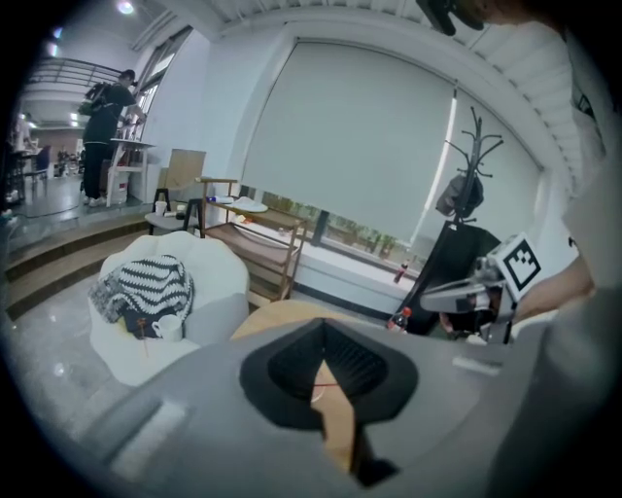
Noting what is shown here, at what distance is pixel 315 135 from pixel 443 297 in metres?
1.347

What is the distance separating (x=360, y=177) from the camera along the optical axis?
1110mm

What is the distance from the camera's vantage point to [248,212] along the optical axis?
74.4 centimetres

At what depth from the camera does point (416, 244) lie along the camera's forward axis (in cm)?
116.8

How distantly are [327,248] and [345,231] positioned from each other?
243 millimetres

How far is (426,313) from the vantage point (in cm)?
80.3

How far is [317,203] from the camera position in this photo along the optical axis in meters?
1.235

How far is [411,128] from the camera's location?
0.908 meters

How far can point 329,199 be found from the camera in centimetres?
120.5

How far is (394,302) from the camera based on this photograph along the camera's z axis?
1.147 meters

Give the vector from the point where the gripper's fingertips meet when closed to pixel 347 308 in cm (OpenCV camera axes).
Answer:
(27.3, 53.9, 113.7)

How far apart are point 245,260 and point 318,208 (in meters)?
0.810

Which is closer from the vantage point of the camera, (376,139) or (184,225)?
(184,225)

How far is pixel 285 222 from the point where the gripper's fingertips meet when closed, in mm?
686

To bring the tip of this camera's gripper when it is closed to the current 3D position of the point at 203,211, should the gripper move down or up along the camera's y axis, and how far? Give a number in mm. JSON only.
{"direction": "up", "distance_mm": 262}

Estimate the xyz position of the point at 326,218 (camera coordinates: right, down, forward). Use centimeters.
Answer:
(8.6, -22.3, 128.9)

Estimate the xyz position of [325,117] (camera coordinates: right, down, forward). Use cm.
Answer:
(7.3, -106.2, 100.9)

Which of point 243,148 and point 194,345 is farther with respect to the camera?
point 243,148

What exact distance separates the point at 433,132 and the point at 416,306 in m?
1.417

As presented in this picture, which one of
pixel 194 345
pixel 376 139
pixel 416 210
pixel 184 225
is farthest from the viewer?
pixel 416 210

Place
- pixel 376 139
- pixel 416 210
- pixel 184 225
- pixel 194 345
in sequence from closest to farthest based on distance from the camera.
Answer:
pixel 194 345, pixel 184 225, pixel 376 139, pixel 416 210

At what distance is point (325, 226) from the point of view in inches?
52.25

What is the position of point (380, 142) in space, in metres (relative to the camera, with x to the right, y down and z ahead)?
(0.519, -0.819, 0.998)

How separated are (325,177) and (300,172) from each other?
0.215 meters

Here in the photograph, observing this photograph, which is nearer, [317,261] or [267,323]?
[267,323]

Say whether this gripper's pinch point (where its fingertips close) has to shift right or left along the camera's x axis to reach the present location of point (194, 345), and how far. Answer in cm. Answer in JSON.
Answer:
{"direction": "left", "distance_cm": 47.4}

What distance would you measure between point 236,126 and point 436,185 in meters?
1.780
